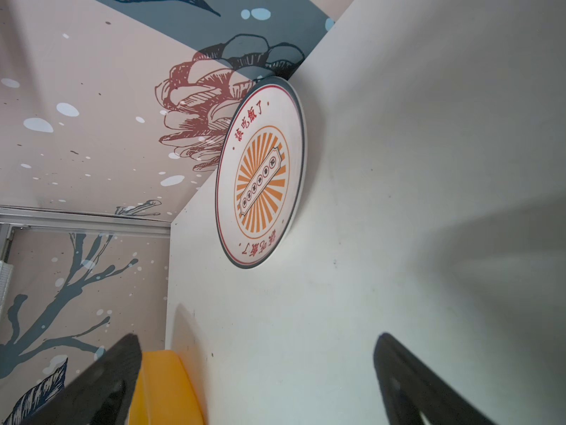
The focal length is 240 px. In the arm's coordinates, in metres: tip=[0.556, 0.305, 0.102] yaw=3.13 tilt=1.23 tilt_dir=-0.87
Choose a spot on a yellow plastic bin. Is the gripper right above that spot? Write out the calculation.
Yellow plastic bin: at (163, 402)
Going straight down, the gripper lands at: (381, 330)
Offset right in the picture ≈ -0.291 m
Offset up in the picture ≈ -0.106 m
Picture right, in the arm's axes = (cos(yaw), sin(yaw)) = (cos(3.13), sin(3.13)) = (-1.000, 0.012)
Picture up, in the arm's axes = (-sin(yaw), cos(yaw)) = (-0.012, -1.000)
Move = offset right * picture right + offset up * picture up = -0.291 * (-1.000, 0.012) + (-0.106) * (-0.012, -1.000) = (0.292, 0.103) m
New position = tip + move = (0.556, 0.305) + (0.292, 0.103) = (0.848, 0.408) m
Length of the move = sqrt(0.292^2 + 0.103^2) = 0.310 m
Lined up (within 0.02 m)? 0.310 >= 0.02, so no
